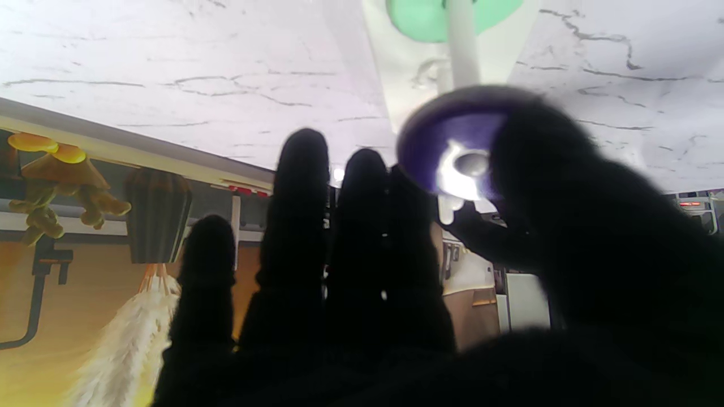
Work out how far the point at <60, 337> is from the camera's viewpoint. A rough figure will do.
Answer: Depth: 50 cm.
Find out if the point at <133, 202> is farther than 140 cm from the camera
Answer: no
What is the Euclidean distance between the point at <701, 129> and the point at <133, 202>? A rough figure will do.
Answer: Close to 87 cm.
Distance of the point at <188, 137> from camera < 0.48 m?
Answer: yes
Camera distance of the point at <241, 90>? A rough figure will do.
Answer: The depth is 27 cm.
